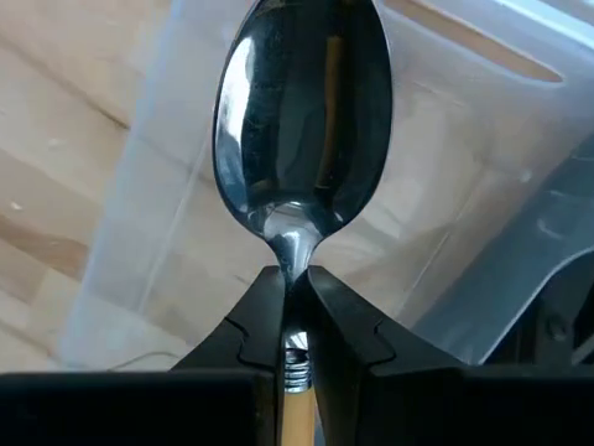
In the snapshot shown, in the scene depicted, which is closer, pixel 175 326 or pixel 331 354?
pixel 331 354

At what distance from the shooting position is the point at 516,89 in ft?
0.573

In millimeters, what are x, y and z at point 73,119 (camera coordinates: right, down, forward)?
(-98, -45, 169)

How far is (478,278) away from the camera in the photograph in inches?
7.80

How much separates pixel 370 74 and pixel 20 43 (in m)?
0.151

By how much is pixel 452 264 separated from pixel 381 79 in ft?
0.422

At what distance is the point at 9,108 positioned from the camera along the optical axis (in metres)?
0.166

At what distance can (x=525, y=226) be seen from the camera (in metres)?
0.191

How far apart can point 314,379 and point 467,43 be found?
144 millimetres

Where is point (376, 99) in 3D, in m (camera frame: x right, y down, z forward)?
(0.019, -0.029, 0.098)

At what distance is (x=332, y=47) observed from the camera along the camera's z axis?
94 mm

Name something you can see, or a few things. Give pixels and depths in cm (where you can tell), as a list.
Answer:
- metal spoon [301, 118]: 9.6 cm
- pale handle [296, 390]: 10.2 cm
- clear plastic bin [488, 236]

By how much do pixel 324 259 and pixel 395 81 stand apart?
85 millimetres

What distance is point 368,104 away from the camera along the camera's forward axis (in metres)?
0.098

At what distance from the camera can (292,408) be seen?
103mm

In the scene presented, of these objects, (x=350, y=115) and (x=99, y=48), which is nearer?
(x=350, y=115)

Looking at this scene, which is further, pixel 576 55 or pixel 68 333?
pixel 68 333

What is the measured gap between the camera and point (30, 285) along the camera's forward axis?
0.643 ft
